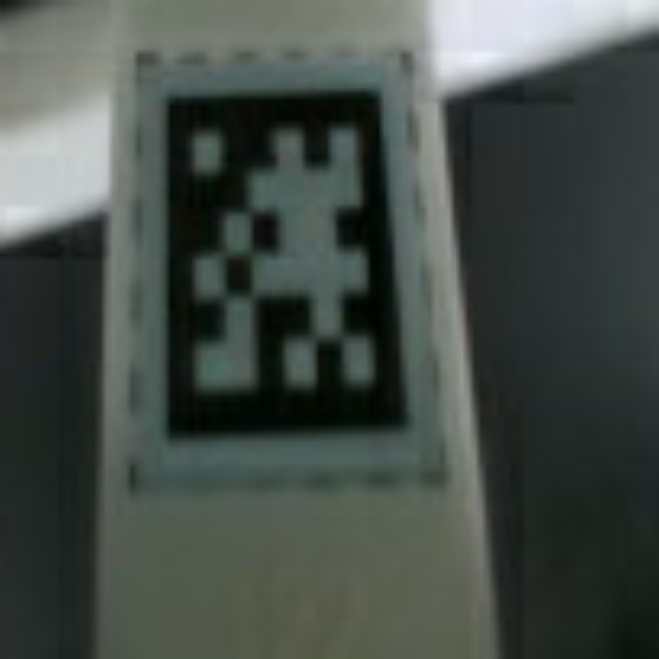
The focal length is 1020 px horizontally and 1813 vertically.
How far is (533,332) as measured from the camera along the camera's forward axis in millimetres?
372

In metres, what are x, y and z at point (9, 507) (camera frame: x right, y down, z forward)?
(-0.118, 0.037, 0.371)

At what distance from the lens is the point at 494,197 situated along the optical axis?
339 millimetres

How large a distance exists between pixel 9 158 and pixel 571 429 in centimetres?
22.9

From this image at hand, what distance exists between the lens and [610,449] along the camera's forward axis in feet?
1.344

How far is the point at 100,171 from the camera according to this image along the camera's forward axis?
0.266 m

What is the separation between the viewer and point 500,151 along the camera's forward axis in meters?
0.330

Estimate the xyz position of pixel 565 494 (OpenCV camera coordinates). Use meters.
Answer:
(0.092, 0.036, 0.418)

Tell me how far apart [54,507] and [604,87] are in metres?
0.209

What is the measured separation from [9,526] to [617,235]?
0.738 ft

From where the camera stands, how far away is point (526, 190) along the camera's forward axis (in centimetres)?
34.0

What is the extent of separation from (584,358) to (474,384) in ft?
0.131

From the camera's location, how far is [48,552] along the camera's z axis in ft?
1.267

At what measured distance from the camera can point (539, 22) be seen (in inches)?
10.60

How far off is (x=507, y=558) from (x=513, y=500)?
0.076 feet

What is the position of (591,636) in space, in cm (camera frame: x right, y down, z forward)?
(11.4, 7.5, 46.8)

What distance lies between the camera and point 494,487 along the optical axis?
16.14 inches
